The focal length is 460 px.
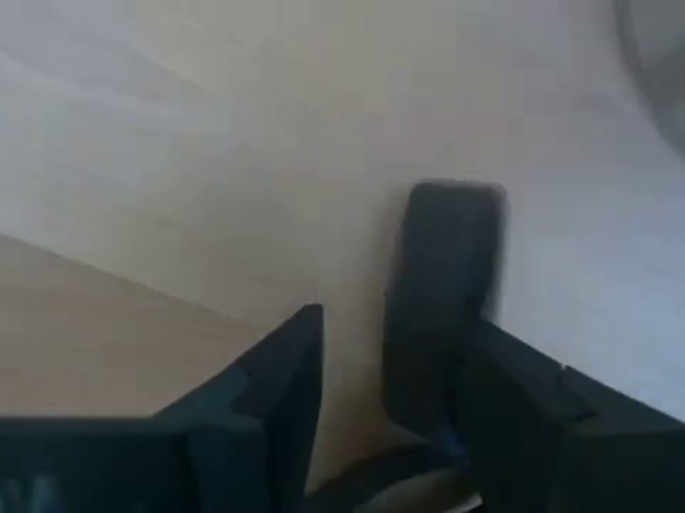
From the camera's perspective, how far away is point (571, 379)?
70mm

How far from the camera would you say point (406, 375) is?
4.02 inches

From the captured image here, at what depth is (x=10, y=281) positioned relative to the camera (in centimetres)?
9.3

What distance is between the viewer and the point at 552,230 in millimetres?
123

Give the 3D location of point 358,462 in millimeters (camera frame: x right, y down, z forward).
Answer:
(4, 49, 109)

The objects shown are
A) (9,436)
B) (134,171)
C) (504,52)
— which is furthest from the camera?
(504,52)

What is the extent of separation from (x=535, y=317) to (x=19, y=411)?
12.2cm

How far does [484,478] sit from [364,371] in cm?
3.5

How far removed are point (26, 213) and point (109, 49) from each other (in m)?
0.04

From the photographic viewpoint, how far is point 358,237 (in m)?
0.11

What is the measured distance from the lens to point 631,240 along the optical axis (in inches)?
5.10

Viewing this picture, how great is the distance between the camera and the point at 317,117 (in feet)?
0.35

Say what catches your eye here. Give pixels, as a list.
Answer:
- black rubber band (444, 291)

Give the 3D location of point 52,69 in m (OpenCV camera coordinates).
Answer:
(-0.059, -0.038, 0.094)

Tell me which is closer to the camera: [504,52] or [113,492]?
[113,492]

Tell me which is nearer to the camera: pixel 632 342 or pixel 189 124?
pixel 189 124

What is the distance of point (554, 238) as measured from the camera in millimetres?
123

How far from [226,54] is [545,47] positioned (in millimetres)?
82
